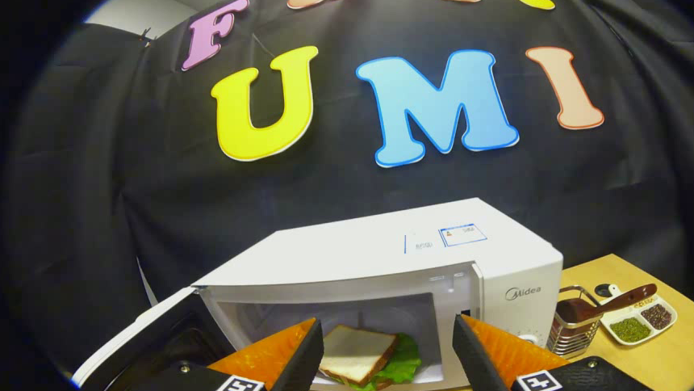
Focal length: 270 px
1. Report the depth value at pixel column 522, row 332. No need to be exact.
6 inches
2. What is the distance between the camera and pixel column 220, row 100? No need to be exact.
24 inches
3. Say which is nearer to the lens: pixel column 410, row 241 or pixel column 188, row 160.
pixel column 410, row 241
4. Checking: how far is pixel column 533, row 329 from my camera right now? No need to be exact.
6 inches
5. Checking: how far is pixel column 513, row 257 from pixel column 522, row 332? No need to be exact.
3 inches
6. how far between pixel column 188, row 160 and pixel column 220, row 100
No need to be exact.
8 inches
